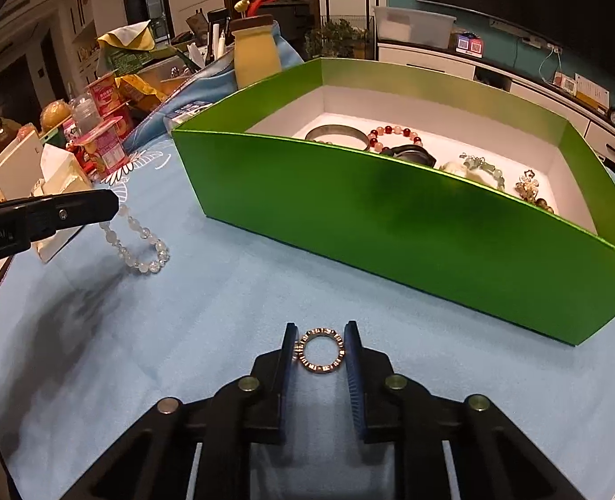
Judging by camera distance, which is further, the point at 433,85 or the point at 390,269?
the point at 433,85

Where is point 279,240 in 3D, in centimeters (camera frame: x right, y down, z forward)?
(-1.8, -0.6, 17.3)

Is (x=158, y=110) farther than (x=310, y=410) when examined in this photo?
Yes

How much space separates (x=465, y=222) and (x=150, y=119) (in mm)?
393

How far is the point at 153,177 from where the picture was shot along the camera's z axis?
251 millimetres

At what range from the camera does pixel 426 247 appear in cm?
11.4

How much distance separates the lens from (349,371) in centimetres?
10.3

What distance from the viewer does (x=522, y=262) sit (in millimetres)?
90

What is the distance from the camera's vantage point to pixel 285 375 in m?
0.087

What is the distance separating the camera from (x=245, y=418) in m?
0.066

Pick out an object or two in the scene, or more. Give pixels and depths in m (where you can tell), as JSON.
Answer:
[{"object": "clear bead bracelet", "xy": [142, 242]}, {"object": "stone ring", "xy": [319, 349]}, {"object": "green box", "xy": [416, 220], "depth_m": 0.107}]

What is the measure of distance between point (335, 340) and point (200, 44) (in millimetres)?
589

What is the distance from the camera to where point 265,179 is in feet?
0.444

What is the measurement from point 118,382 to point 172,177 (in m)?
0.194

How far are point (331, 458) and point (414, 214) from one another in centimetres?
10.9

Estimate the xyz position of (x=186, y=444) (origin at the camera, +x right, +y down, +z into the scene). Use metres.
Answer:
(-0.037, 0.057, 0.060)

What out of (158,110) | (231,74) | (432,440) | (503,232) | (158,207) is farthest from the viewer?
(231,74)

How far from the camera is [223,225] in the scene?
189 mm
